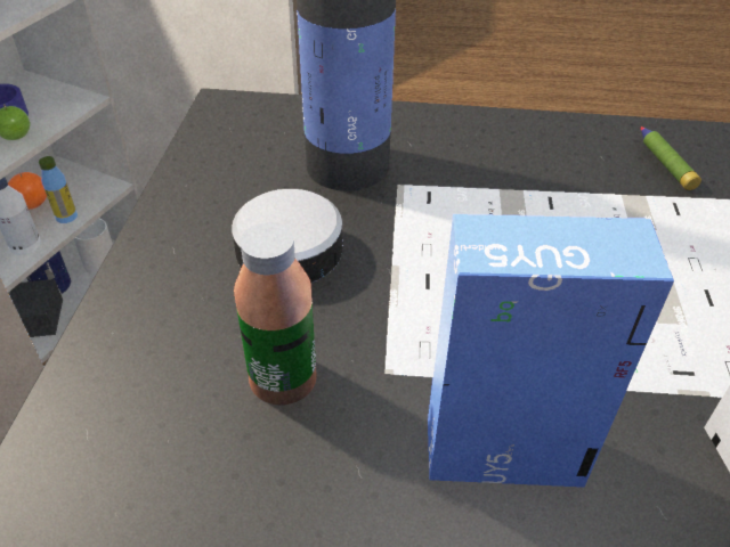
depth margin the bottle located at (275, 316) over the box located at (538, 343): 2.7 inches
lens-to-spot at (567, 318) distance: 13.1 inches
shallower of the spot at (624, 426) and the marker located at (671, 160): the spot at (624, 426)
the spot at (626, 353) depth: 13.7 inches
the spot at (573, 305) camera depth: 12.8 inches
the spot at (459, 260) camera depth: 12.6 inches
